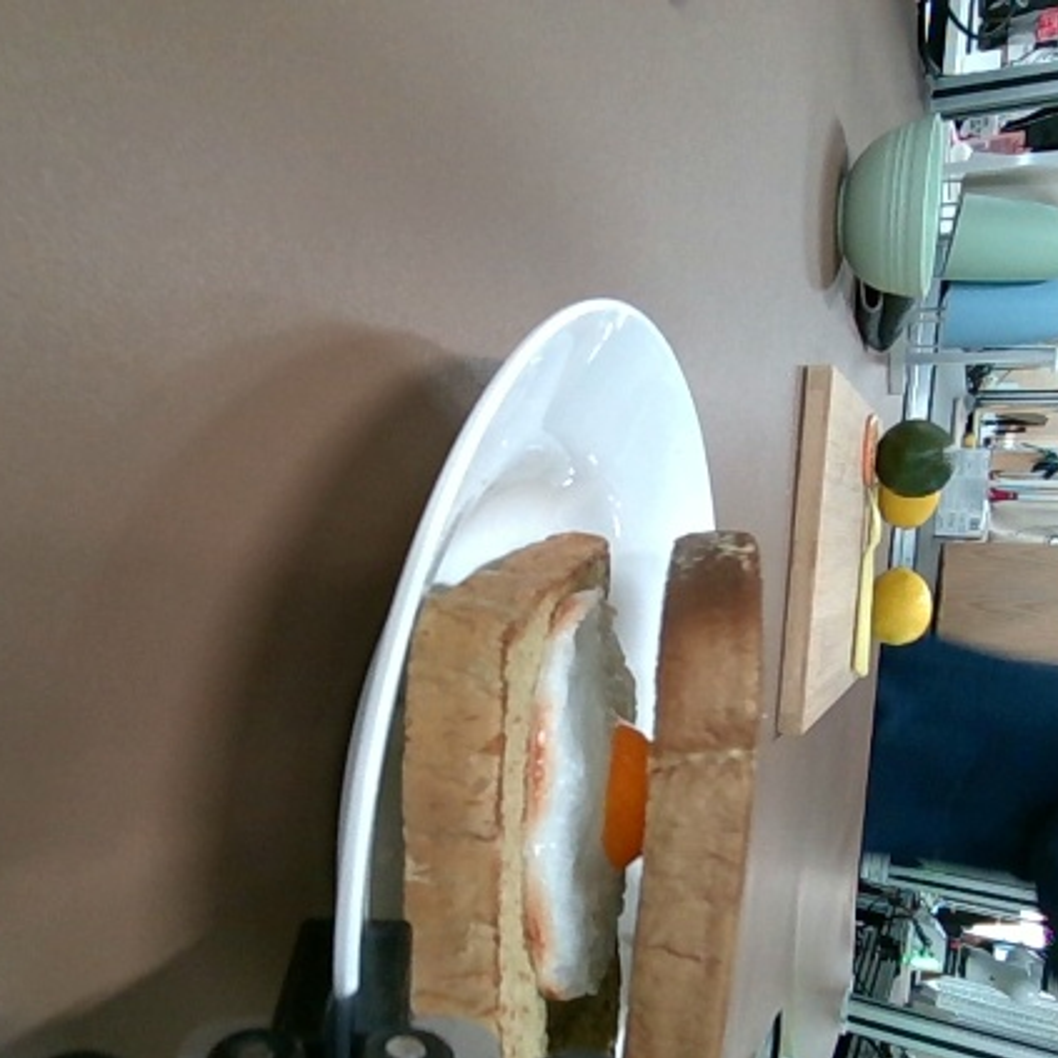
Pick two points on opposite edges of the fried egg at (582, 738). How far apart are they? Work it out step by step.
Real size ≈ 8.6 cm
Edges: (564, 1000), (594, 578)
Size in pixels = √((594 - 564)² + (1000 - 578)²) = 423 px
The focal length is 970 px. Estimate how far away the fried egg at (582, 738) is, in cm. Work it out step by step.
Distance from the camera = focal length × real size / size in pixels = 970 × 8.6 / 423 = 19.7 cm
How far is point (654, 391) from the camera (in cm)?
24.0
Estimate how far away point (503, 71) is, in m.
0.22
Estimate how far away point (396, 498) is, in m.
0.20
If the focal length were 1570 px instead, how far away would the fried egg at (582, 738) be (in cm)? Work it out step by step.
Distance from the camera = focal length × real size / size in pixels = 1570 × 8.6 / 423 = 31.9 cm
